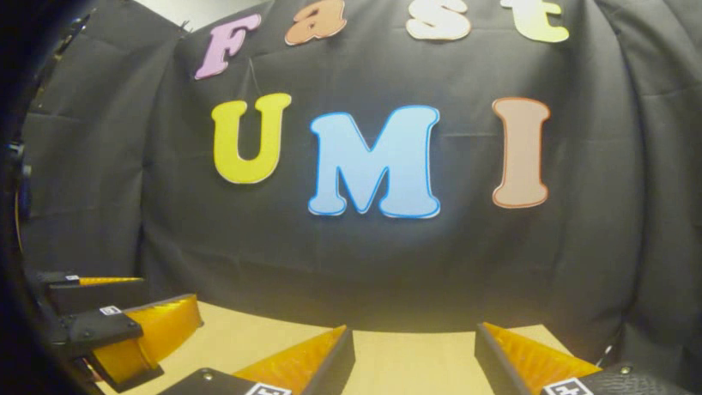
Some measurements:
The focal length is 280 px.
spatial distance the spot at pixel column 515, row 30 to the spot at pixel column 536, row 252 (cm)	70.9
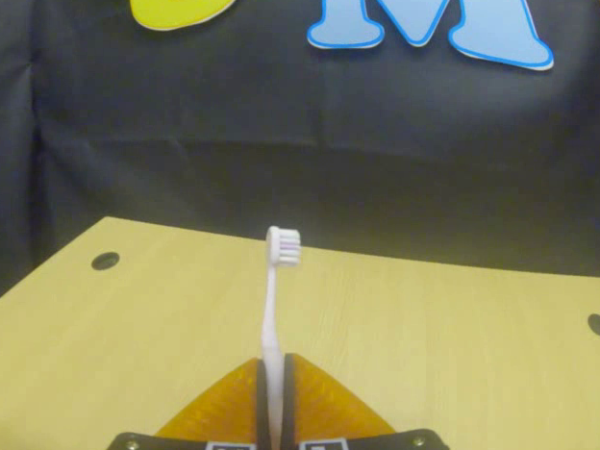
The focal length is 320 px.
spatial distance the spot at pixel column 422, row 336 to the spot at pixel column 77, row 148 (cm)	89.0
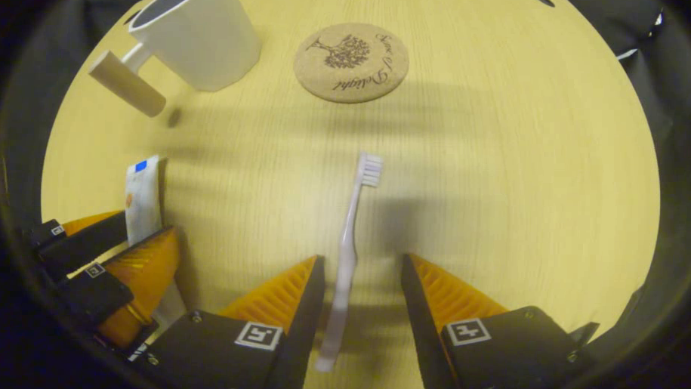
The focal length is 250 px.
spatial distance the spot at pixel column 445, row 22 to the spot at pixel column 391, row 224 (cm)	21.3
